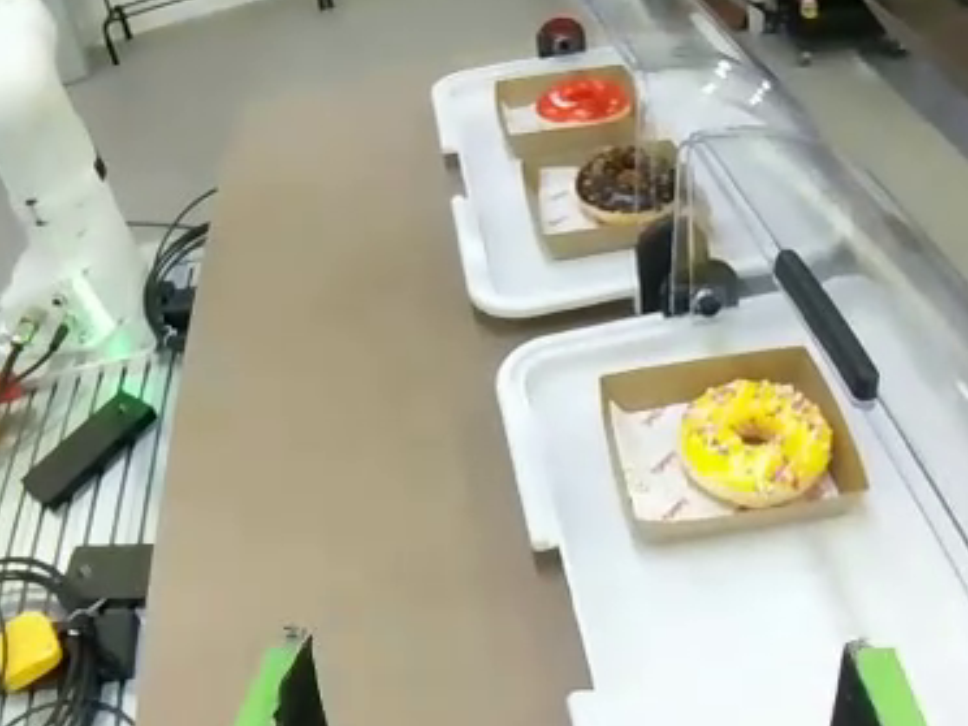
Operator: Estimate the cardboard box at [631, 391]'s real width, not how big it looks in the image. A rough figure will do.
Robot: 15 centimeters wide.
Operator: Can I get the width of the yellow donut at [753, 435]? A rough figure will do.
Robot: Best guess: 9 centimeters.
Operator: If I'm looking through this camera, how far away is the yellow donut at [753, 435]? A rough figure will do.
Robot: 58 centimeters or so.
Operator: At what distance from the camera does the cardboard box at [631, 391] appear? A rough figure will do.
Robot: The cardboard box at [631, 391] sits about 62 centimeters away.
